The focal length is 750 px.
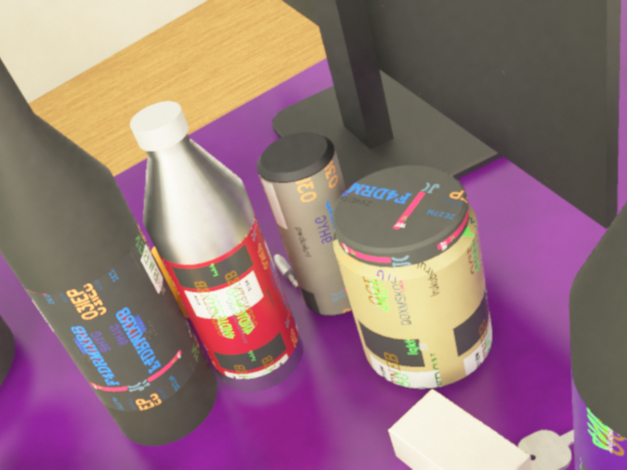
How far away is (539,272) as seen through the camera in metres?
0.54

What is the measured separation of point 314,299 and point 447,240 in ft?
0.51

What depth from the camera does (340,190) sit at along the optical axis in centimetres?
49.8

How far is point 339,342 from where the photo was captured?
0.54 m

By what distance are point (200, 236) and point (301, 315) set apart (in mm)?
159

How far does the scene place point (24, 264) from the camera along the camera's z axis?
1.309 feet

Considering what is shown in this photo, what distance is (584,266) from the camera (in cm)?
27.2

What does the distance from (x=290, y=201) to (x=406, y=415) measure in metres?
0.15

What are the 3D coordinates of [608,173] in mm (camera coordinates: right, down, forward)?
(163, -34, 422)

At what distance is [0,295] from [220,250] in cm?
33.7

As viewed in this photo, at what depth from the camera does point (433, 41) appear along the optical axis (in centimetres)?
53.7

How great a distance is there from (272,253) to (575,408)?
1.184ft

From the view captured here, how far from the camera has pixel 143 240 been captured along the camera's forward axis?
44.4 centimetres

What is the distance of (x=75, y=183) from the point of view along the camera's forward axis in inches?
15.42

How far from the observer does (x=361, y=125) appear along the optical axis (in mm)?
682

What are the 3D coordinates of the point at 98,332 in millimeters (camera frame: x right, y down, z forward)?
(-126, 57, 432)

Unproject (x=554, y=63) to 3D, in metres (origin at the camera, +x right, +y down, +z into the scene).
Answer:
(0.132, -0.094, 0.417)

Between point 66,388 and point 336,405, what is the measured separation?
8.56 inches
